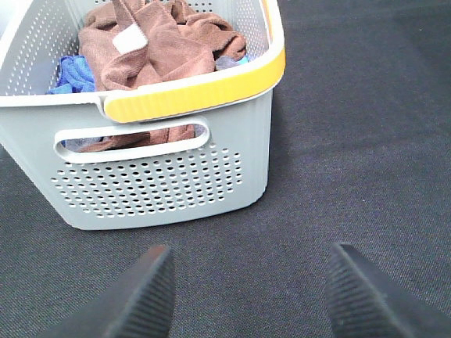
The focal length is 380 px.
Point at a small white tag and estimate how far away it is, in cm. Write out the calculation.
Location: (130, 39)
Edges: (117, 49), (143, 32)
Size in the image = √((143 − 117)² + (49 − 32)²) = 31 px
Physical size ≈ 3.5 cm
Distance = focal length × physical size ÷ size in the image = 380 × 3.5 ÷ 31 = 42.9 cm
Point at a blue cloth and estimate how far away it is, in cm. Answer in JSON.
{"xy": [76, 77], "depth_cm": 47.5}
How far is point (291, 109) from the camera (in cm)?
53.9
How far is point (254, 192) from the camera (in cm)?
41.8
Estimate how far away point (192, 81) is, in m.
0.28
